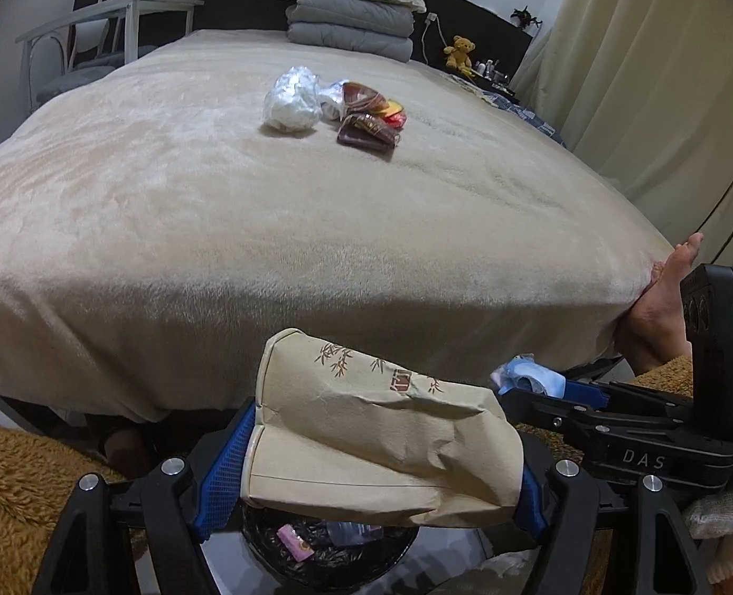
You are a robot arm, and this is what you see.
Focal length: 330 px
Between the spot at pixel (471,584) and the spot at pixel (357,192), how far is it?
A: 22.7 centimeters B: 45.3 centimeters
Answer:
B
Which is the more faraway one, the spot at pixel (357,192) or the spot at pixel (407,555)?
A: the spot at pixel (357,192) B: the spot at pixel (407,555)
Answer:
B
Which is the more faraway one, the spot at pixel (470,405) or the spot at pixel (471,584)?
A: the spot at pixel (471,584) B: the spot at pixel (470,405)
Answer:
A
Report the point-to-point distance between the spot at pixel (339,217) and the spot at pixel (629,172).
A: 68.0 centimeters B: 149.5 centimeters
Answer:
B
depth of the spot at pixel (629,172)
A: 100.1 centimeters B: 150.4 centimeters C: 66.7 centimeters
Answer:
A
